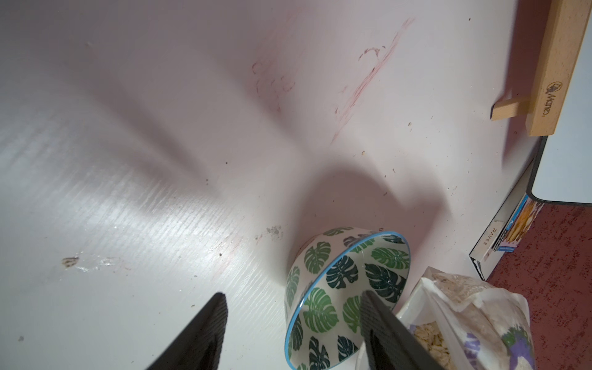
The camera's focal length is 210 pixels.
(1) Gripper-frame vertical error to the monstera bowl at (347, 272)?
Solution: down 8.2 cm
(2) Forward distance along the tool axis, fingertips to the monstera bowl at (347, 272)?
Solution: 8.8 cm
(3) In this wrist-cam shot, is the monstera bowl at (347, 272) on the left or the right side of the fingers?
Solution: right
